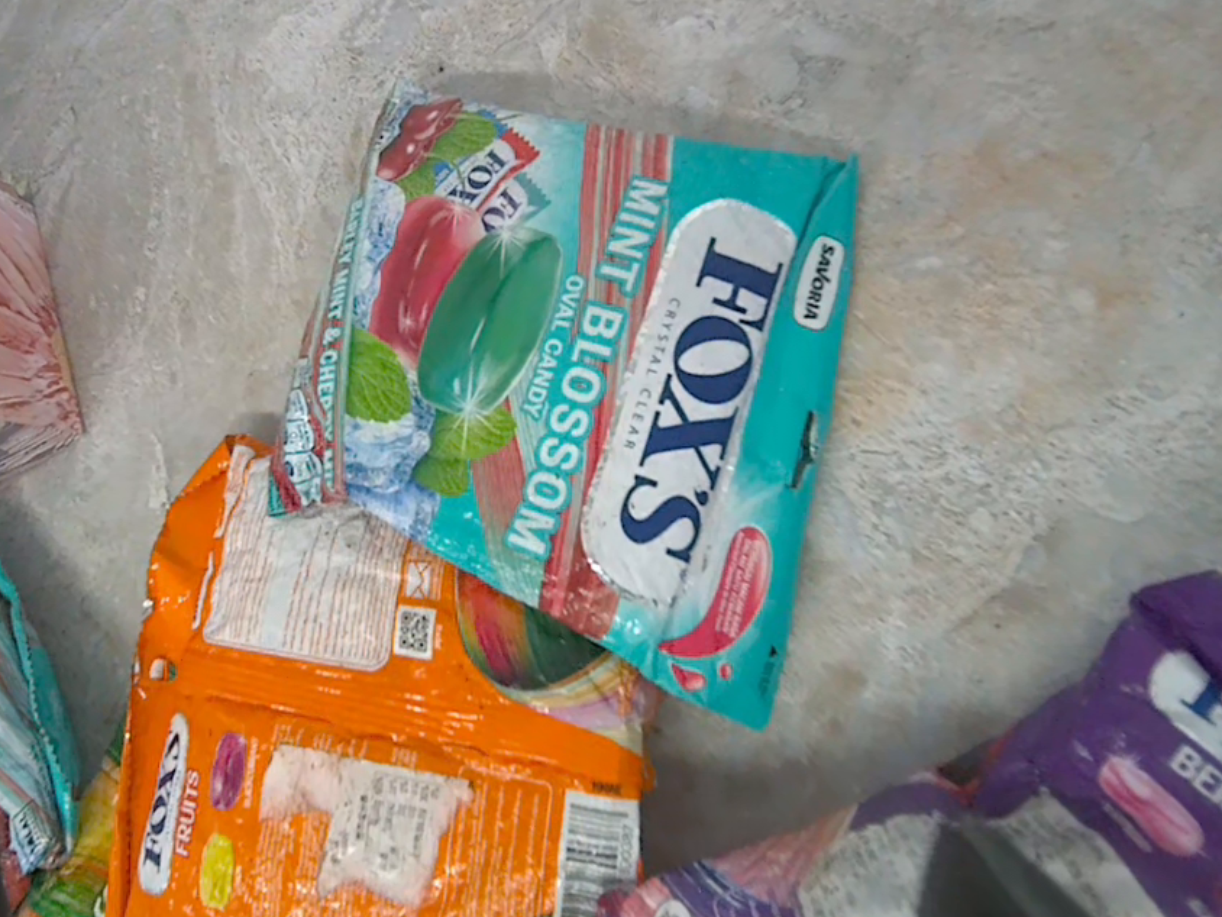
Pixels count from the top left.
The horizontal direction the orange packet at (384,771) must move in the image to reach the teal packet at (576,331) is right.
Sliding the orange packet at (384,771) over to the teal packet at (576,331) would move it in the image in this vertical direction: up.
